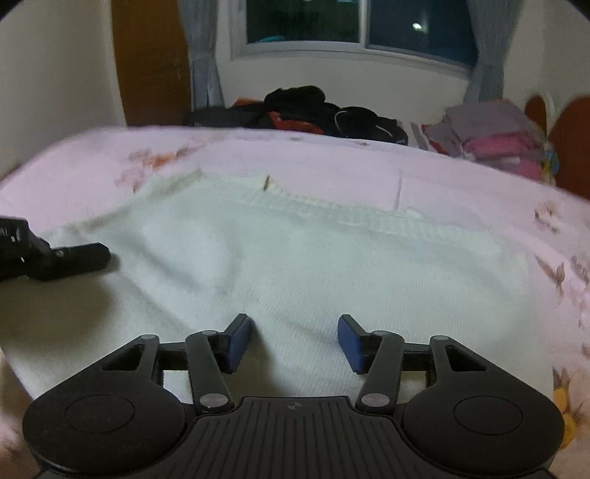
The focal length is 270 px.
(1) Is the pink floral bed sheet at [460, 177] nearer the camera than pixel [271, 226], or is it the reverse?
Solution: pixel [271, 226]
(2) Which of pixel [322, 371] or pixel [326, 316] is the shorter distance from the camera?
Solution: pixel [322, 371]
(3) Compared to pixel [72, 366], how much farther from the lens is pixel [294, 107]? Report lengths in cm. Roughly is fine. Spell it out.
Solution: one hundred six centimetres
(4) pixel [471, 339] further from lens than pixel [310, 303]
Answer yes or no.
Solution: no
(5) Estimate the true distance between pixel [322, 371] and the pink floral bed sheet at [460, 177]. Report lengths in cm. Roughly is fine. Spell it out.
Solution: thirty centimetres
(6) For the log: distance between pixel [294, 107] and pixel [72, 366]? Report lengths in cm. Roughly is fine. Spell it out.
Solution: one hundred thirty-one centimetres
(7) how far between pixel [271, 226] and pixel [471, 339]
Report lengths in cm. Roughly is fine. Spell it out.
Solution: sixteen centimetres
